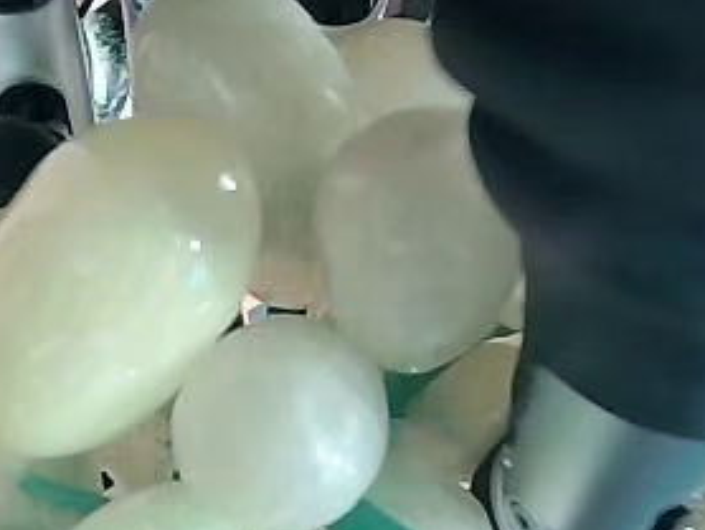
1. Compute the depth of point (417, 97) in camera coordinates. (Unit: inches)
4.8 inches, roughly.
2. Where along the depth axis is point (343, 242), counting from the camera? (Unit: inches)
It's 3.8 inches away.
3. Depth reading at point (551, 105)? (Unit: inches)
The camera is 2.2 inches from point (551, 105).
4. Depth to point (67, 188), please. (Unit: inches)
Maybe 3.5 inches.
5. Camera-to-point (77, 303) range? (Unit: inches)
3.3 inches from the camera.
